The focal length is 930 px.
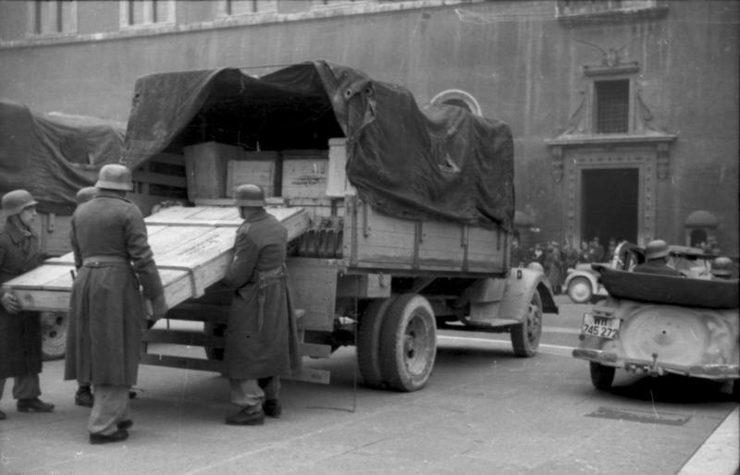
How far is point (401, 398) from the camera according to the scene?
29.7 feet

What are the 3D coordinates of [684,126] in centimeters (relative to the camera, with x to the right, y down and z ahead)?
(911, -323, 2695)

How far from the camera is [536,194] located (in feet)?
95.9

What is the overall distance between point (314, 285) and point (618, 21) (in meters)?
21.7

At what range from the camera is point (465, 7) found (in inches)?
1123

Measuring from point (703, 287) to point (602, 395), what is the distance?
62.5 inches

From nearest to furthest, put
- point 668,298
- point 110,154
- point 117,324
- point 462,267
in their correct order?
point 117,324, point 668,298, point 462,267, point 110,154

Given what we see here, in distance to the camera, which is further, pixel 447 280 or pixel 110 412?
pixel 447 280

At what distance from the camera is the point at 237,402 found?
7.54 meters

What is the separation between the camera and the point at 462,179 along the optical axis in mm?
10352

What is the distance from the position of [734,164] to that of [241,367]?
2197 cm

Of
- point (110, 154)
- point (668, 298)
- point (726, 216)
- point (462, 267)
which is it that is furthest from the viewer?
point (726, 216)

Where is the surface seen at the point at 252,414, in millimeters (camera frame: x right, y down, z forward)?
(-956, 1436, 7531)

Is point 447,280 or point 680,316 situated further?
point 447,280

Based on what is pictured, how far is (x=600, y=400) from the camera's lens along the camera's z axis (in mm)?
9203

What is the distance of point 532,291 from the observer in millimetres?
12195

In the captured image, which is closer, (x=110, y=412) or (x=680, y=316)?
(x=110, y=412)

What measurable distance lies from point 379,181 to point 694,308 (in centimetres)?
322

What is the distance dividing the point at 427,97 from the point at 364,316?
68.4 feet

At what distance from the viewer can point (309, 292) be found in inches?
332

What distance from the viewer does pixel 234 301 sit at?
755 centimetres

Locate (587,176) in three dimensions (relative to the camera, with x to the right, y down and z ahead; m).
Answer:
(6.98, -1.97, 29.77)

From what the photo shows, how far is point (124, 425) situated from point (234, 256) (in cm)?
157
